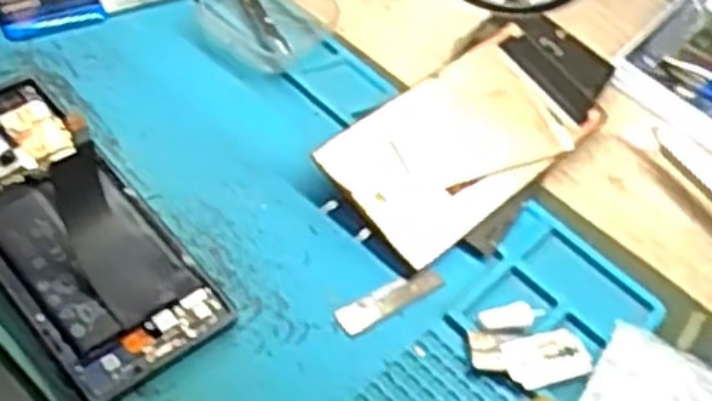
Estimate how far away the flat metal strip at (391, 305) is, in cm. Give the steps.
Opposite edges: (338, 328), (440, 276)
Actual size ≈ 5.2 cm
Apparent size = sqrt((440 - 338)^2 + (328 - 276)^2) = 114 px
Focal length ≈ 970 px
Depth = focal length * actual size / apparent size = 970 * 5.2 / 114 = 44.2 cm
